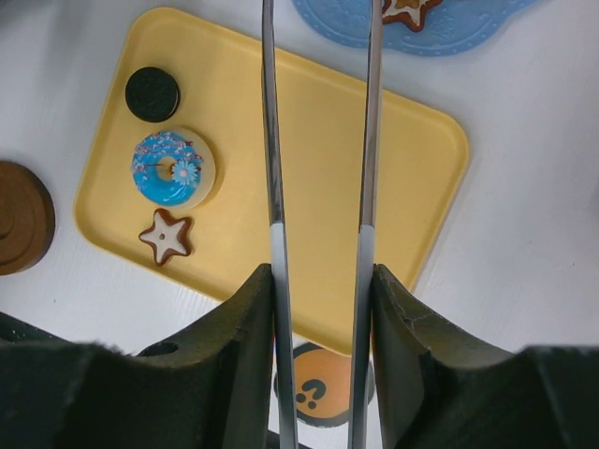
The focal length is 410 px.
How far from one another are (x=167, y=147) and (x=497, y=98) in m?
0.273

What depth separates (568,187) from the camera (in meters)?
0.317

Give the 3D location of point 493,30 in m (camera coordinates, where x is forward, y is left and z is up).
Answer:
(0.302, -0.151, 0.151)

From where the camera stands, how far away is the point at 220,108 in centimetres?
35.9

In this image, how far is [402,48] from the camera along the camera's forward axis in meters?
0.317

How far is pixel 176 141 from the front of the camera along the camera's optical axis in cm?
33.6

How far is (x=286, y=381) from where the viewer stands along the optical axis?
0.123 meters

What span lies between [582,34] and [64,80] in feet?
1.466

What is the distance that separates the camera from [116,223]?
0.384 m

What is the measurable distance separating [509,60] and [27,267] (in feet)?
1.543

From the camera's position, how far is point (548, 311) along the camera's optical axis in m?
0.328

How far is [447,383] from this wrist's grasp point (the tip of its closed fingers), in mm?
100

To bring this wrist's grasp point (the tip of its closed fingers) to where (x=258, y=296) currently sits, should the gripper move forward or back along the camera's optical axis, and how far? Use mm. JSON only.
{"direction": "back", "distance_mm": 40}

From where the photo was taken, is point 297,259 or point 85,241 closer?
point 297,259

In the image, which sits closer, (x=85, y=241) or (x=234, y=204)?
(x=234, y=204)

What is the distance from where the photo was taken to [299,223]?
356 mm

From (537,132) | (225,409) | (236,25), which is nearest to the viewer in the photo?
(225,409)

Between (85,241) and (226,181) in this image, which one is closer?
(226,181)

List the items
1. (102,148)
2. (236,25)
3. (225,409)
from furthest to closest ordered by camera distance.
(102,148) → (236,25) → (225,409)

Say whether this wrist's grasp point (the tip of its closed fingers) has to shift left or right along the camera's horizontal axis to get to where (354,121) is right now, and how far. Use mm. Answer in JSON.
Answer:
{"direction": "right", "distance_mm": 37}

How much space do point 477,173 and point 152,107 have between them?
0.283 m

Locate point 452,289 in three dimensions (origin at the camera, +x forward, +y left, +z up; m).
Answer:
(0.340, -0.132, -0.056)

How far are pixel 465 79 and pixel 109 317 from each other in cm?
38.6

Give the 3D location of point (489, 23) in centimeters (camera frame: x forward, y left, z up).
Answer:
(30.4, -14.8, 15.7)

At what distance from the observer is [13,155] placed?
1.308 ft

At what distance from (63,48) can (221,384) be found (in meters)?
0.417

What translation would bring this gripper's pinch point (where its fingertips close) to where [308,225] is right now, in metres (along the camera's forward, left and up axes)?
(0.205, 0.001, 0.016)
